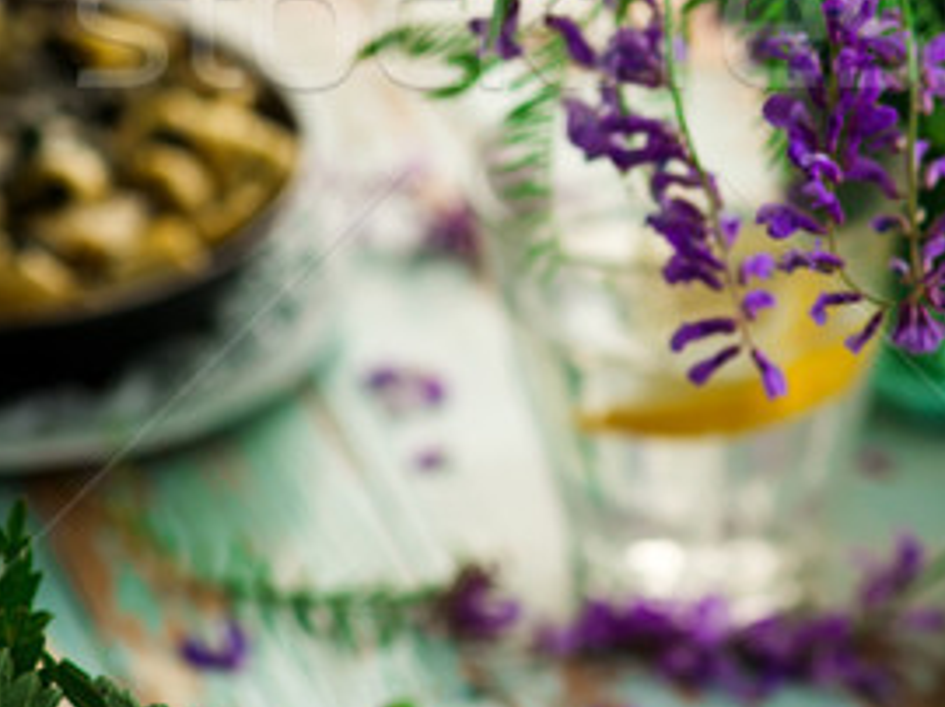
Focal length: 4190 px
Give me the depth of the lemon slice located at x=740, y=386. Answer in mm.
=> 850
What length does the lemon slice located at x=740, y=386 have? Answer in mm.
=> 56
